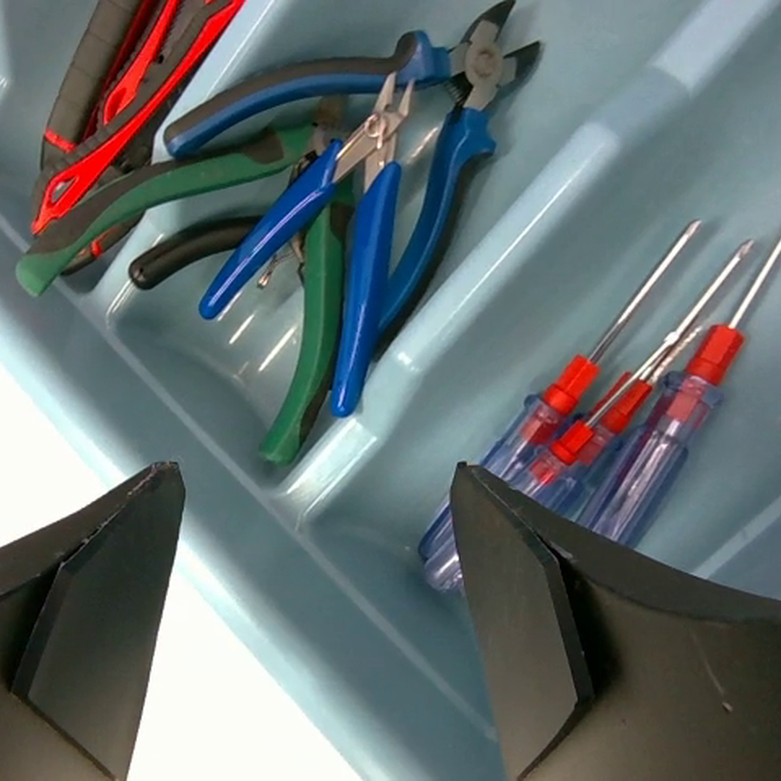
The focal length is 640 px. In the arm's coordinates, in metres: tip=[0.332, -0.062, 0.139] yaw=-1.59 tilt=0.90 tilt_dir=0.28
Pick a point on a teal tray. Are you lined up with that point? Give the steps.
Teal tray: pixel (205, 431)
Where the gripper would land if it went straight down: (406, 440)
Error right in the image ~ -0.080 m
Error up in the image ~ 0.002 m
Image right, in the arm's axes = (cos(yaw), sin(yaw)) = (cos(-1.59), sin(-1.59)) = (-0.019, -1.000)
Image up, in the arm's axes = (-sin(yaw), cos(yaw)) = (1.000, -0.019)
Move = error right * image right + error up * image up = -0.080 * (-0.019, -1.000) + 0.002 * (1.000, -0.019) = (0.004, 0.080) m
Target = tip + move = (0.332, -0.062) + (0.004, 0.080) = (0.336, 0.018) m
Length of the move = sqrt(0.004**2 + 0.080**2) = 0.080 m
Lined up (within 0.02 m)? 0.080 >= 0.02, so no
